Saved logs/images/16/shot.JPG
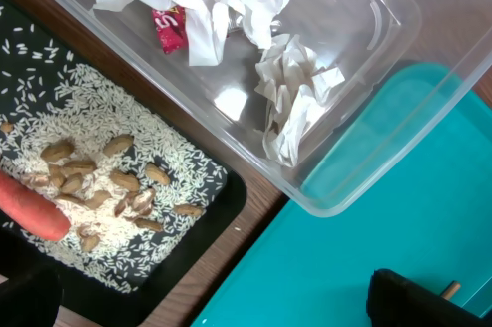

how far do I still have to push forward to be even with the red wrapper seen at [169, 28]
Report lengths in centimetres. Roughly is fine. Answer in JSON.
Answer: {"value_cm": 17}
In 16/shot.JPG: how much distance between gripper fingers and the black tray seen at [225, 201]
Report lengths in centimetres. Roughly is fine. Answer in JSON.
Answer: {"value_cm": 21}
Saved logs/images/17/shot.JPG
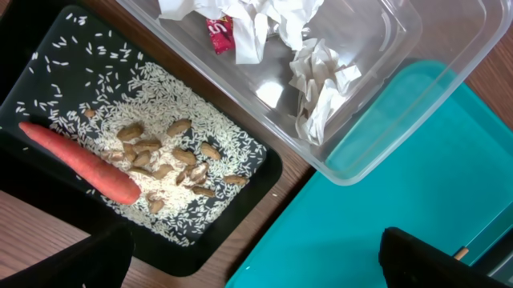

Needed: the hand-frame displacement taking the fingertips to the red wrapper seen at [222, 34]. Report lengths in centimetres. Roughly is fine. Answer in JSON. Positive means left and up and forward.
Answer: {"left_cm": 3, "up_cm": 6, "forward_cm": 18}
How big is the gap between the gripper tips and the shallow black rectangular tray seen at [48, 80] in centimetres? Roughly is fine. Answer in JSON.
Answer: {"value_cm": 27}
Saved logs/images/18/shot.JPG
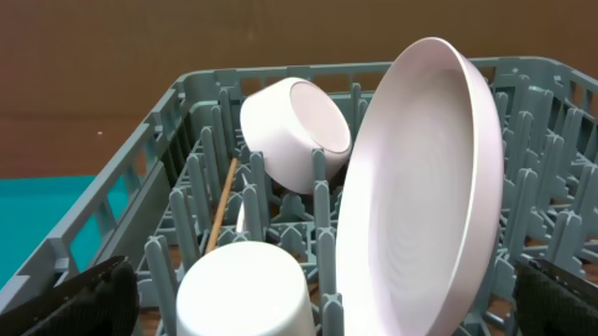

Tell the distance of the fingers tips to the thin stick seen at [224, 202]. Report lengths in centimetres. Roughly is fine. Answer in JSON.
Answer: {"value_cm": 32}
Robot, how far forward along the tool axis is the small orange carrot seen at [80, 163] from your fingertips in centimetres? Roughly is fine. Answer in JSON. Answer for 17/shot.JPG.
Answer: {"value_cm": 16}
